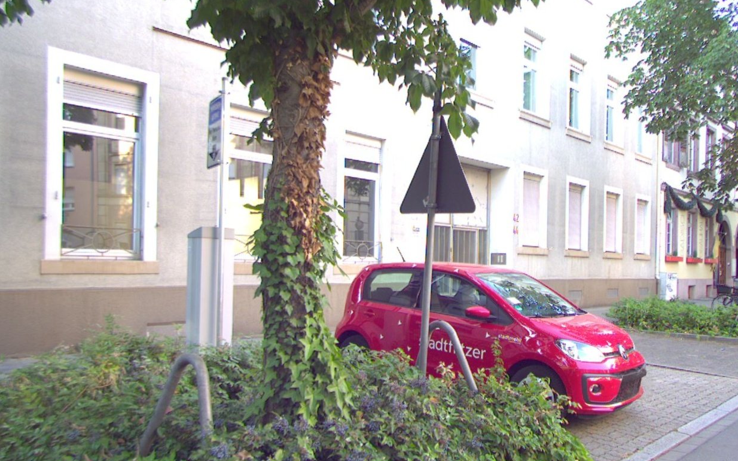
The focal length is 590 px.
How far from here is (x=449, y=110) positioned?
337 centimetres

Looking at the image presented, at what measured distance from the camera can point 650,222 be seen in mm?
21388

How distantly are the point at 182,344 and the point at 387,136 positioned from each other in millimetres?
6785

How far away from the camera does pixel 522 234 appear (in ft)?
50.4

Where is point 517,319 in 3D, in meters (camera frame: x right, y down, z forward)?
(1.42, 0.82, 5.58)

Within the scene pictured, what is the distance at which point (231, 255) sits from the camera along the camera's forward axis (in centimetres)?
3544

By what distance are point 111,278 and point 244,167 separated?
9.27 m

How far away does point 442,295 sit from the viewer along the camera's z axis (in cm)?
799

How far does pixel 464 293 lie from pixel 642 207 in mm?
16809

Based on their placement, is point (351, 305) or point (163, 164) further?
point (163, 164)

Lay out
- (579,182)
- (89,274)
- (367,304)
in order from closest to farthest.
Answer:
(367,304) → (89,274) → (579,182)

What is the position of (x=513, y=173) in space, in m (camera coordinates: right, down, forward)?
(3.71, -1.42, 15.11)

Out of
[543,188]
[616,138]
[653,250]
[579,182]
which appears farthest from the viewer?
[653,250]

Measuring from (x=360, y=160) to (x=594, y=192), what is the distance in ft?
27.6

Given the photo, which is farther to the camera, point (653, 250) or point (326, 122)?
point (653, 250)

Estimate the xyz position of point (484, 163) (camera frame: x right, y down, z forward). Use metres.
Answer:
(2.98, -1.64, 15.17)

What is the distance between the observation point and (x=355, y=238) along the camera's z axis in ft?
45.8

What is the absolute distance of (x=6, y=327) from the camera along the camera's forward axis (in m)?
7.45

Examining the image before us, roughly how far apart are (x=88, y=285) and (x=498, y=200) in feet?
33.4

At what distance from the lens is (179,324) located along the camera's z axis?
5.77 metres

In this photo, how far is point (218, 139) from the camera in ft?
43.6

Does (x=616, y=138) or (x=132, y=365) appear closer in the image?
(x=132, y=365)

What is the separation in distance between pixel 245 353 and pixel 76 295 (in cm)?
229
